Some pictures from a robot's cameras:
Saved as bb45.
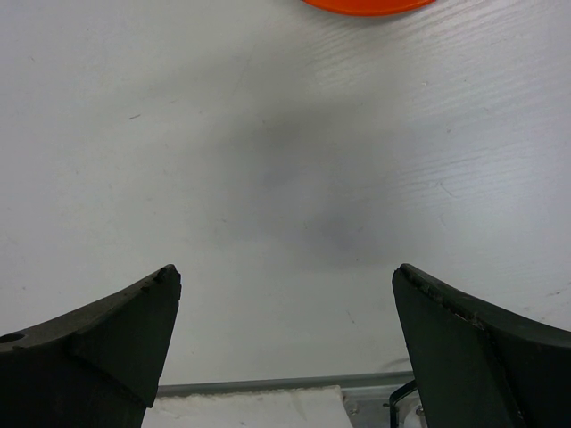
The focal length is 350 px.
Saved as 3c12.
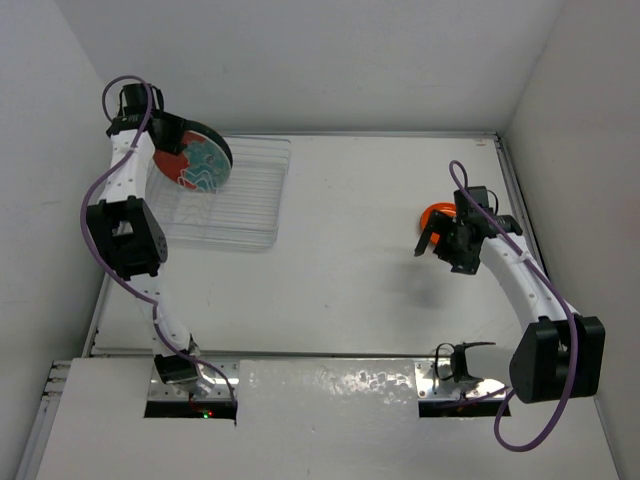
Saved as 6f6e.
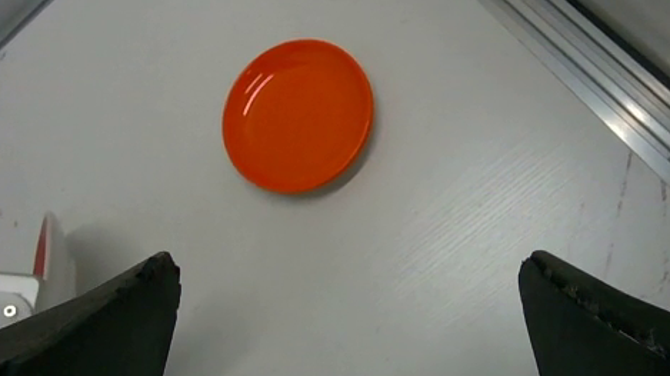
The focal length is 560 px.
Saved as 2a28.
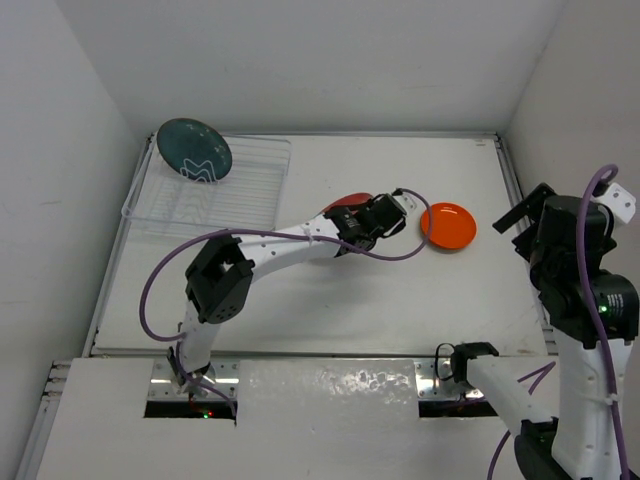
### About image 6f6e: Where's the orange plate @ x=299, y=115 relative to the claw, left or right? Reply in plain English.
left

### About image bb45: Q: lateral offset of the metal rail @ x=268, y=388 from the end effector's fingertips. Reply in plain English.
Looks like 2.0cm left.

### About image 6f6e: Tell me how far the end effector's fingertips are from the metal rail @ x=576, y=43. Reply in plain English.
roughly 43.0cm

